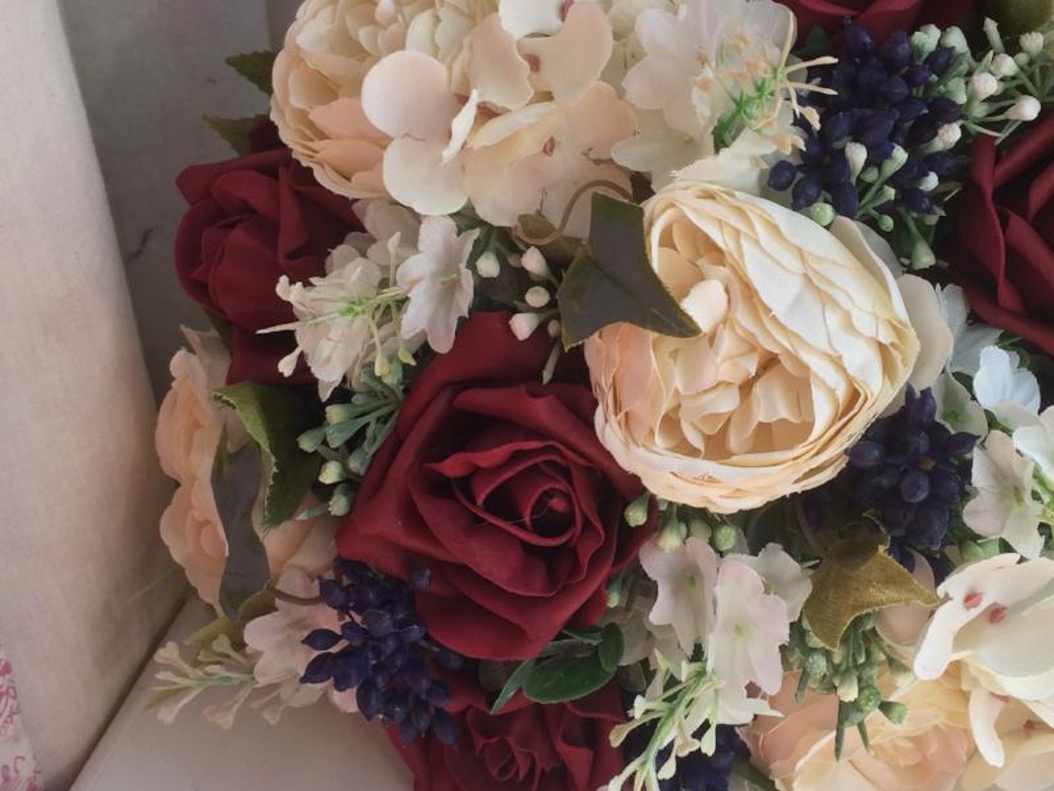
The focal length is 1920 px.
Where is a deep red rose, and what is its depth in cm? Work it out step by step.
Location: (496, 496)
Edges: (486, 312), (507, 657)
Apparent size = √((507 - 486)² + (657 - 312)²) = 346 px
True size ≈ 8.1 cm
Distance = focal length × true size / apparent size = 1920 × 8.1 / 346 = 44.9 cm
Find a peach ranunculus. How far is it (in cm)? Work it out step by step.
Location: (749, 354)
Edges: (654, 494), (830, 233)
Apparent size = √((830 - 654)² + (494 - 233)²) = 315 px
True size ≈ 6.9 cm
Distance = focal length × true size / apparent size = 1920 × 6.9 / 315 = 42.1 cm
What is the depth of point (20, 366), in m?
0.471
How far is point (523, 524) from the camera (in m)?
0.446
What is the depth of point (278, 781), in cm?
52.0
